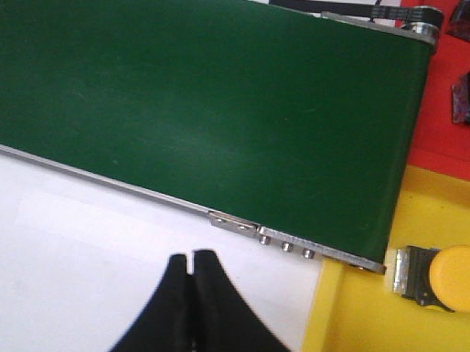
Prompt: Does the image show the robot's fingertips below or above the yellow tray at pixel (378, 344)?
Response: Above.

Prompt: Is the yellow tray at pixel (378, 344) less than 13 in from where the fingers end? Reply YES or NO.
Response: YES.

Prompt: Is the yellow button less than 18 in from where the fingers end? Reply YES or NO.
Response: YES.

